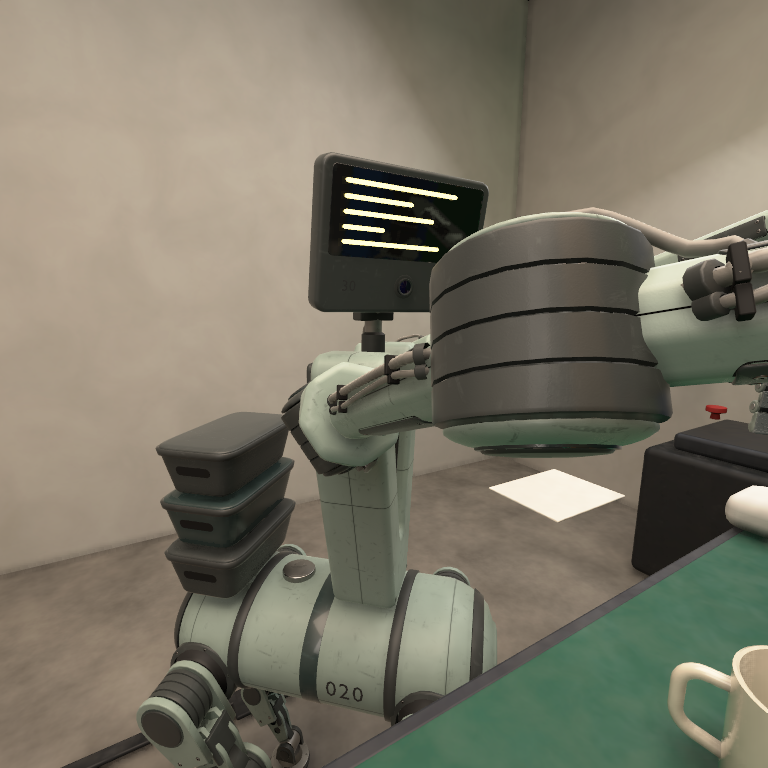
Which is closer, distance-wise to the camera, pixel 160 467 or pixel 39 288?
pixel 39 288

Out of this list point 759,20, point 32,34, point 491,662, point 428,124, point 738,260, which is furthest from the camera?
point 428,124

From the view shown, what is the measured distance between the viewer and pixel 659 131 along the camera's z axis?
217.9 centimetres

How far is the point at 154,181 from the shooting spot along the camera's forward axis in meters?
1.857

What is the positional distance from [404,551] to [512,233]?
71.5cm

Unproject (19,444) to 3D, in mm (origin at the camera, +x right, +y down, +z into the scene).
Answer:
(-1465, 243, 1756)

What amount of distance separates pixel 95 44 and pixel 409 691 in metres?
2.350

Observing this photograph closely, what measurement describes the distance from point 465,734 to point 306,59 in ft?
8.468

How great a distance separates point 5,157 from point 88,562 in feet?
5.344

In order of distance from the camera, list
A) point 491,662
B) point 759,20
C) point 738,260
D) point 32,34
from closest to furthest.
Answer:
1. point 738,260
2. point 491,662
3. point 32,34
4. point 759,20

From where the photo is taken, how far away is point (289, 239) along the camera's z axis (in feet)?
7.207

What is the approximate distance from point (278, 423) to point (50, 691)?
1.197 metres

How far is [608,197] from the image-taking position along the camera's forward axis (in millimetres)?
2425

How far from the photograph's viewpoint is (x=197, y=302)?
79.50 inches

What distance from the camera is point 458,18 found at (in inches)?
98.70

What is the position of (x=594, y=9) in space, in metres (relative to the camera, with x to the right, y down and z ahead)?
(1.158, -2.060, 2.403)

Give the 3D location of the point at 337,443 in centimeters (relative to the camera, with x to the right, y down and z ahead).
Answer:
(-4.2, 5.4, 39.7)

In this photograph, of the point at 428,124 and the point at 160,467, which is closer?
the point at 160,467

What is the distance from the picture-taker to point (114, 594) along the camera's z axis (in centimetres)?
167.9

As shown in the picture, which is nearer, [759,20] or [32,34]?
[32,34]

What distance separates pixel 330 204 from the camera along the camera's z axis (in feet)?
1.705

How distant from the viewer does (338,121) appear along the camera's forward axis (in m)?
2.234
